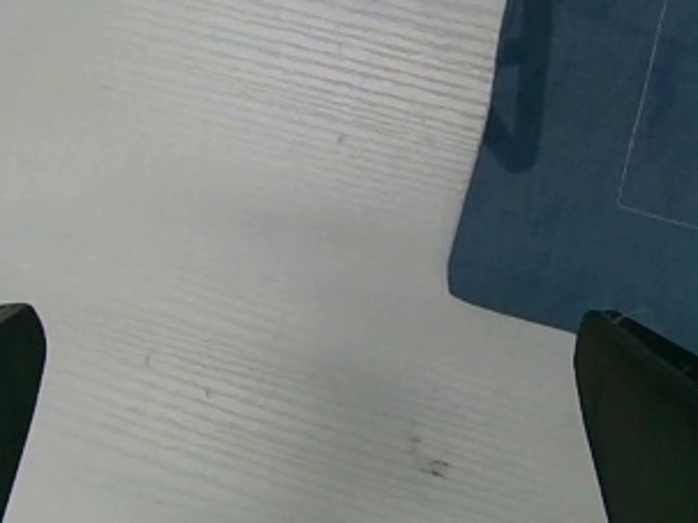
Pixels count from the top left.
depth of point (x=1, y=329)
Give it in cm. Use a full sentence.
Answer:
Point (x=1, y=329) appears at a camera distance of 13.3cm.
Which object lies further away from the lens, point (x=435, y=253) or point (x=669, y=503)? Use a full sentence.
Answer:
Of point (x=435, y=253) and point (x=669, y=503), the one farther from the camera is point (x=435, y=253).
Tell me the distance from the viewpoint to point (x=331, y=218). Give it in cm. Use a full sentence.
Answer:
Along the camera's viewing axis, point (x=331, y=218) is 31.4cm out.
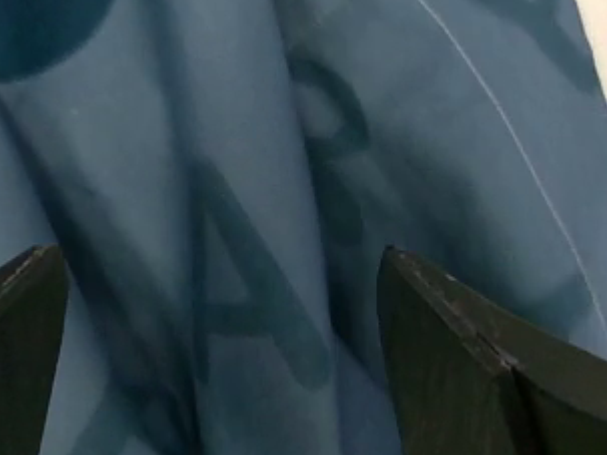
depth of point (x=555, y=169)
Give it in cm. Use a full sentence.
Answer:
Point (x=555, y=169) appears at a camera distance of 21.7cm.
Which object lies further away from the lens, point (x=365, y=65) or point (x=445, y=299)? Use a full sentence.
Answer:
Of point (x=365, y=65) and point (x=445, y=299), the one farther from the camera is point (x=365, y=65).
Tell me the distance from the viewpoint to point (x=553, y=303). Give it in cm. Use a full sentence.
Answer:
Along the camera's viewing axis, point (x=553, y=303) is 20.4cm out.
